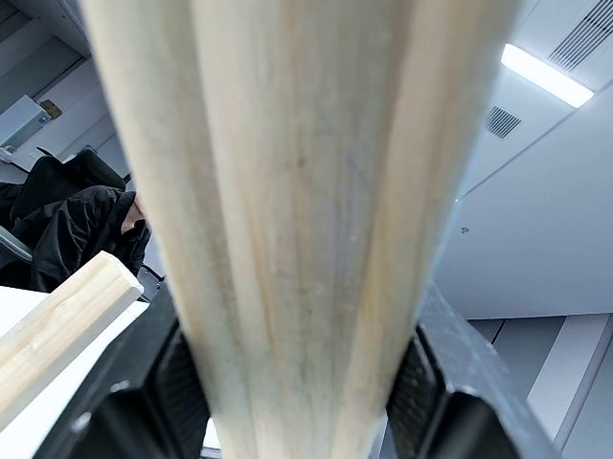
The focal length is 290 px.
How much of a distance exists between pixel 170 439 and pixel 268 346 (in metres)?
0.027

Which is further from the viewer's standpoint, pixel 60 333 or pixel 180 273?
pixel 60 333

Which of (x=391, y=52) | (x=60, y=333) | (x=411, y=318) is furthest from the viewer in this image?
(x=60, y=333)

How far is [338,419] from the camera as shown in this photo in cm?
7.2

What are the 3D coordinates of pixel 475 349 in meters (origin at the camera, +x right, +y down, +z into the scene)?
(0.033, 0.021, 0.057)

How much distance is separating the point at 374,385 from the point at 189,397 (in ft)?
0.135

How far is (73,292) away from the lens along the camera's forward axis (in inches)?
7.28

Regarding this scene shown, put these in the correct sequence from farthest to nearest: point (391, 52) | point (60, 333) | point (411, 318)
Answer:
point (60, 333)
point (411, 318)
point (391, 52)

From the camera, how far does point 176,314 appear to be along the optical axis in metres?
0.066

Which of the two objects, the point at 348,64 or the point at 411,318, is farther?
the point at 411,318

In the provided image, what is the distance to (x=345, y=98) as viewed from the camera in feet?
0.128

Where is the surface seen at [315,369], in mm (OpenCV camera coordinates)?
(2, 27, 63)

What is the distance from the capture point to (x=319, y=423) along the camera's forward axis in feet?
0.238

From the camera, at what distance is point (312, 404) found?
69 mm

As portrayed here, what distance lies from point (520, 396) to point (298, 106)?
0.061 meters

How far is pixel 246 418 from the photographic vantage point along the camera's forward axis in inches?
2.86

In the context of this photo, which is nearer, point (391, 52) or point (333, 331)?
point (391, 52)

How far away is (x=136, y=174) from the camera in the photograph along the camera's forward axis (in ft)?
0.162

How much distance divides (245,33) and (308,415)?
7.7 cm

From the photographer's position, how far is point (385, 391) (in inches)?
2.64

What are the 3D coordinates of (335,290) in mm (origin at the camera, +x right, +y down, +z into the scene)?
(6, 9, 54)
